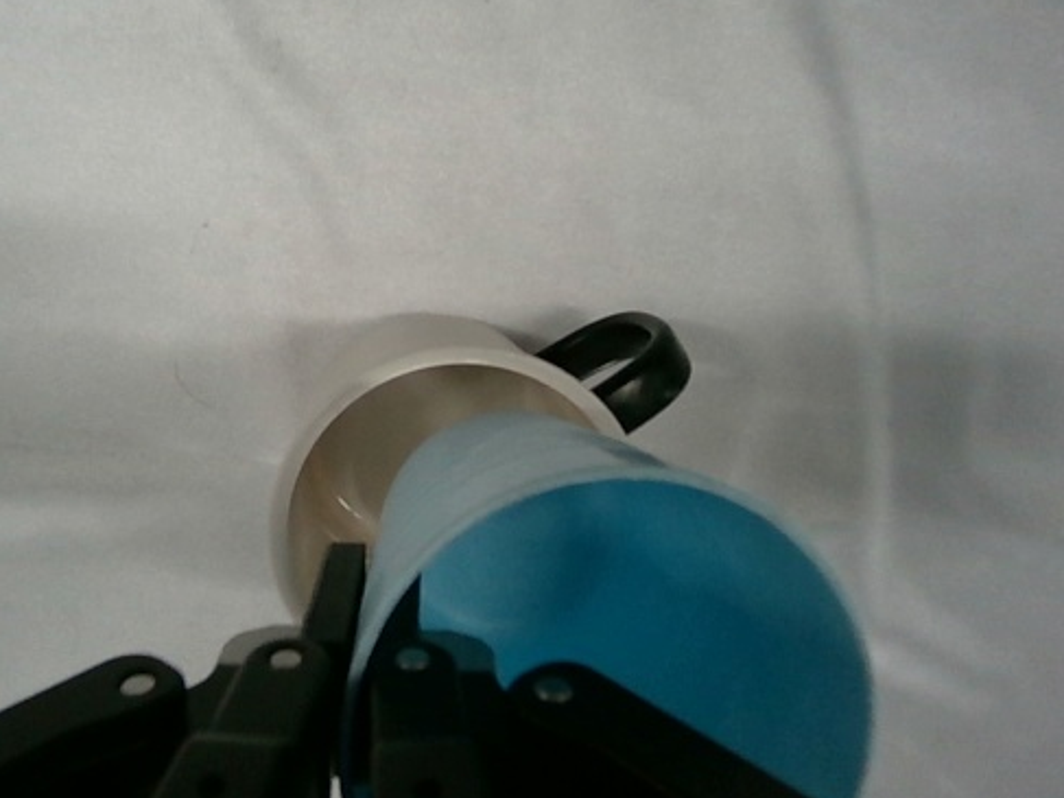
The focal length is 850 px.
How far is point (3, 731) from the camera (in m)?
0.100
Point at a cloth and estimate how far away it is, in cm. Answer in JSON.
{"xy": [138, 79], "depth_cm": 27.3}
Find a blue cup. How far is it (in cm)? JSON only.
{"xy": [556, 545], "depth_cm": 19.8}
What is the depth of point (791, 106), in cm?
29.3
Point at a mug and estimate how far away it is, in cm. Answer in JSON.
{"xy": [429, 388], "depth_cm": 27.9}
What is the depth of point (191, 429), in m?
0.289
